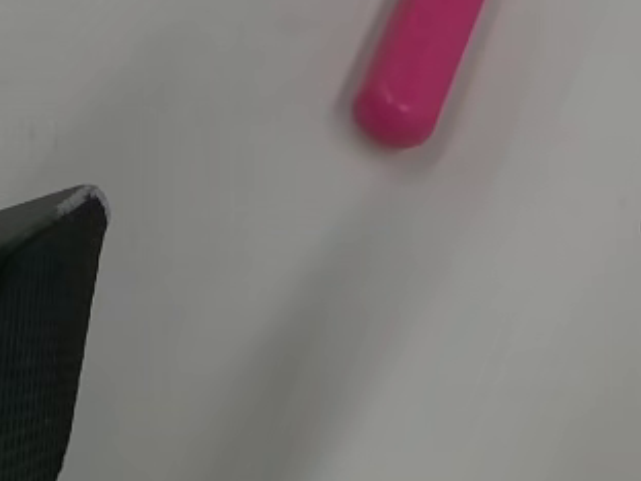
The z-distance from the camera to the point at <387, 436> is 18.9 centimetres.
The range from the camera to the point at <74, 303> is 9.1 centimetres.
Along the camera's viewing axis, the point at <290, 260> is 19.0 centimetres out.
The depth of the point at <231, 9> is 19.6 centimetres.
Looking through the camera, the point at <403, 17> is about 19.0 centimetres away.
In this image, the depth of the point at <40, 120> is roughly 18.1 centimetres.
